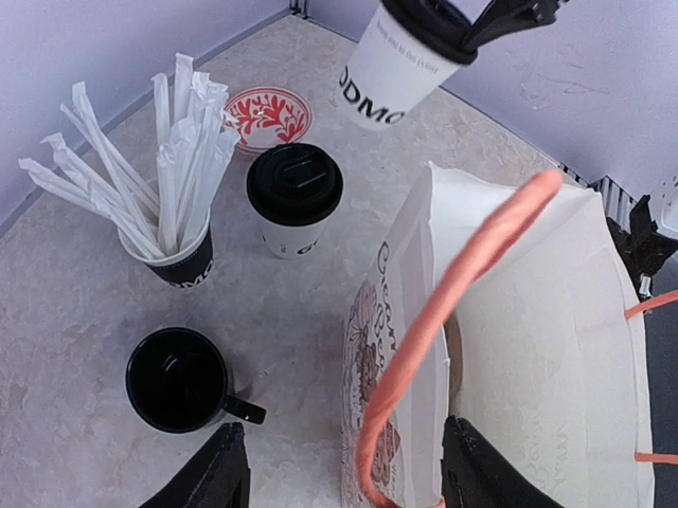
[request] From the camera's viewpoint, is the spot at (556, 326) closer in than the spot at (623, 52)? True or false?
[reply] True
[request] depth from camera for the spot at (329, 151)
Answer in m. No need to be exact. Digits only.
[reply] 0.50
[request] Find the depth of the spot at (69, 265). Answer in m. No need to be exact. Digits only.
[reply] 0.38
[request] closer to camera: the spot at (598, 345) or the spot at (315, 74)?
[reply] spot at (598, 345)
